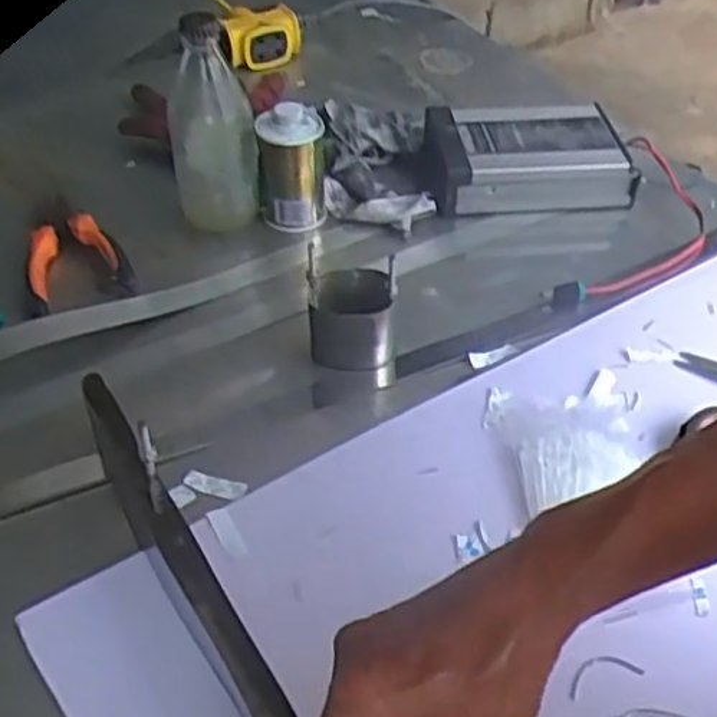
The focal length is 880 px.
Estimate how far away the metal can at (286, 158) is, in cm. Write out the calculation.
Edge pixels: (289, 101), (291, 232)
Physical size ≈ 11.2 cm
Apparent size = √((291 - 289)² + (232 - 101)²) = 131 px
Depth = focal length × physical size / apparent size = 880 × 11.2 / 131 = 75.2 cm
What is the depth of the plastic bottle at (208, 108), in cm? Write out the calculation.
Edge pixels: (194, 11), (226, 232)
Physical size ≈ 18.2 cm
Apparent size = √((226 - 194)² + (232 - 11)²) = 223 px
Depth = focal length × physical size / apparent size = 880 × 18.2 / 223 = 71.8 cm
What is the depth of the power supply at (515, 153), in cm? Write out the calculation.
Edge pixels: (417, 175), (639, 172)
Physical size ≈ 20.5 cm
Apparent size = √((639 - 417)² + (175 - 172)²) = 222 px
Depth = focal length × physical size / apparent size = 880 × 20.5 / 222 = 81.3 cm
